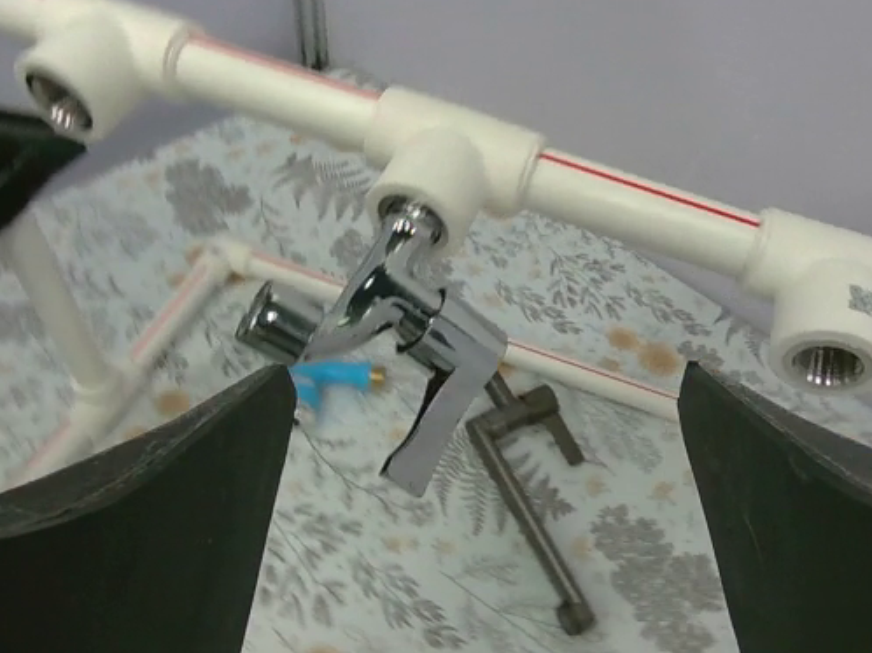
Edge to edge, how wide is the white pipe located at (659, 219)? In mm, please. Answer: 24mm.
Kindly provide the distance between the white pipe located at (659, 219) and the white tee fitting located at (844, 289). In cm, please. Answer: 6.5cm.
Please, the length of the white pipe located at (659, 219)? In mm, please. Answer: 82mm.
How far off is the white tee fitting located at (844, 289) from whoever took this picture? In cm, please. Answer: 22.3cm.
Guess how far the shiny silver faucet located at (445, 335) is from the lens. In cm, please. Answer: 22.7cm.
